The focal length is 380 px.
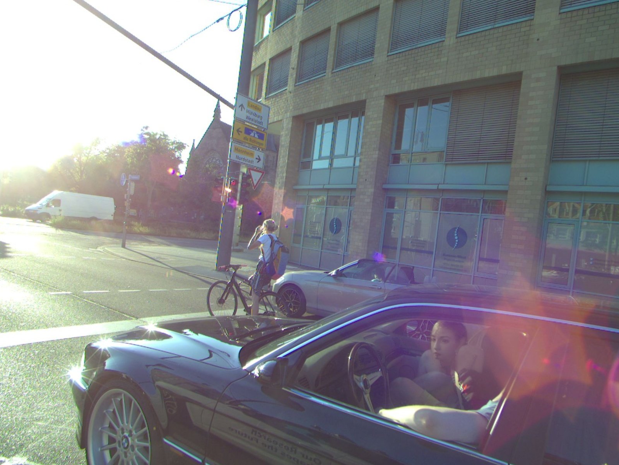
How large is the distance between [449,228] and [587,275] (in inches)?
160

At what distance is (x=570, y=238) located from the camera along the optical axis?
425 inches

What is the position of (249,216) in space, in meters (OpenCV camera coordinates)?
(-9.96, -2.63, 64.13)

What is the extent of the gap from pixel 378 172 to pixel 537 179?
538 centimetres

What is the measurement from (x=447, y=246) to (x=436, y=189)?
6.25ft

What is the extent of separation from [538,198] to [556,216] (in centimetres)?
366

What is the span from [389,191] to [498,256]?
4.62 meters

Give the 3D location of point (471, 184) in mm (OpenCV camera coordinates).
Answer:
(5364, -1522, 12630)

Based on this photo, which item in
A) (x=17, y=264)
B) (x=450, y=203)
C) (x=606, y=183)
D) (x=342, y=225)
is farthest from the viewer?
(x=342, y=225)

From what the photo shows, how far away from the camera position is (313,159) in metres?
18.2

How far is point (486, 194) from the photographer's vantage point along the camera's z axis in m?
12.3

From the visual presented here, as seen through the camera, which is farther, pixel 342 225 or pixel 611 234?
pixel 342 225

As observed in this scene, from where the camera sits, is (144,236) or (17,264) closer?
(17,264)

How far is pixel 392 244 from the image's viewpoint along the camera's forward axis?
14.5 metres

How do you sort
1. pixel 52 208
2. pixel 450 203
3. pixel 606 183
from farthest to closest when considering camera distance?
pixel 52 208 > pixel 450 203 > pixel 606 183

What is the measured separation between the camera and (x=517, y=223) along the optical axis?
1097 centimetres

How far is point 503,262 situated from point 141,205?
207 feet

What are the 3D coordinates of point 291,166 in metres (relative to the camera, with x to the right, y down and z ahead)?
(-0.88, -3.06, 18.61)

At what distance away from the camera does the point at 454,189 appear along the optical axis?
12.7m

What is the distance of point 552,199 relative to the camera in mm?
11144

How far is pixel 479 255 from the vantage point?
40.3ft

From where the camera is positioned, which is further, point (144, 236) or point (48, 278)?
point (144, 236)

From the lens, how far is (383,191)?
14.7m
